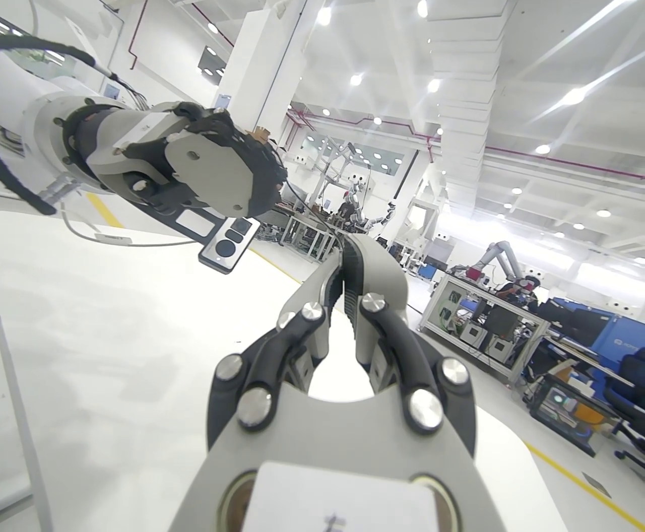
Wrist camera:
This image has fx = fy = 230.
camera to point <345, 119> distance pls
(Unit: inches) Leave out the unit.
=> 287.8
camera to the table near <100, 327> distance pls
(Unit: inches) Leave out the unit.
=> 11.5
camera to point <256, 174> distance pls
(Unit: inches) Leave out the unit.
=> 5.3
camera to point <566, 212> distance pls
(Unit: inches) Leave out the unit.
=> 233.7
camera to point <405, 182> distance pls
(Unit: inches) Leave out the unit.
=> 280.8
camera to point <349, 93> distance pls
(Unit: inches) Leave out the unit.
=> 245.5
